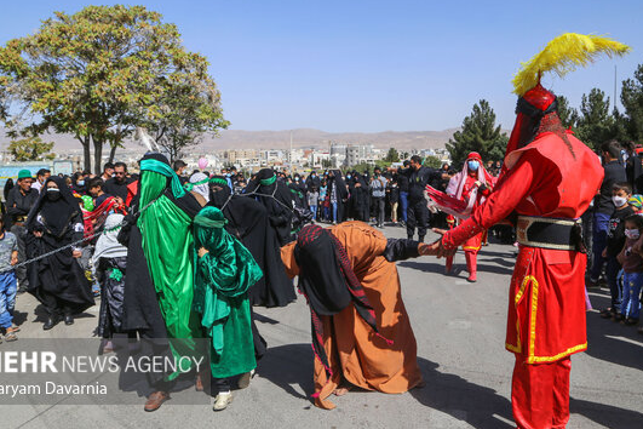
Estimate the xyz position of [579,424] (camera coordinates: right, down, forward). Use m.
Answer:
(1.90, 1.55, 3.59)

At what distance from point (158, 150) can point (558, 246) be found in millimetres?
3624

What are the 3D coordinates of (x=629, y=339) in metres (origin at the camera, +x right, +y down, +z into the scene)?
(3.40, 1.39, 5.40)

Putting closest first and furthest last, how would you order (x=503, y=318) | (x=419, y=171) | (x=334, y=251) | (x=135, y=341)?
(x=334, y=251), (x=135, y=341), (x=503, y=318), (x=419, y=171)

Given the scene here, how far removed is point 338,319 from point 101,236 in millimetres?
2935

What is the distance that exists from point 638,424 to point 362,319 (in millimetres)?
2143

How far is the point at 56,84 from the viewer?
2465cm

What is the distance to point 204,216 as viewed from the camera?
3.86m

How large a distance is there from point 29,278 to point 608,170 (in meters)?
8.53

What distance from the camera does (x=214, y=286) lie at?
13.0 ft

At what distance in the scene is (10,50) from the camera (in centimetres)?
2453

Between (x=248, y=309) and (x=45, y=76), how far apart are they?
25815 mm

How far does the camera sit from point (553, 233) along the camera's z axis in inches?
126

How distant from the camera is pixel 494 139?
55397mm

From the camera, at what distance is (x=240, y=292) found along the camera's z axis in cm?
402

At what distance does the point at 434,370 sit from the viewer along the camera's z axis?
468 centimetres

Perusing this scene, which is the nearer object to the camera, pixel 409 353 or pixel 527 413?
pixel 527 413

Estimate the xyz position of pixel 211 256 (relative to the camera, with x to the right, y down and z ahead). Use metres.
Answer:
(-0.91, 0.34, 4.00)

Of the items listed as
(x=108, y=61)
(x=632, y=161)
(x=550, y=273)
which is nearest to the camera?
(x=550, y=273)

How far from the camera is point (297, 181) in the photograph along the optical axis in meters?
21.5

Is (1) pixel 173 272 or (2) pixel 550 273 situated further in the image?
(1) pixel 173 272

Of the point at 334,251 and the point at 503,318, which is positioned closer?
the point at 334,251

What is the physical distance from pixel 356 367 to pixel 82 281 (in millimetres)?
4476
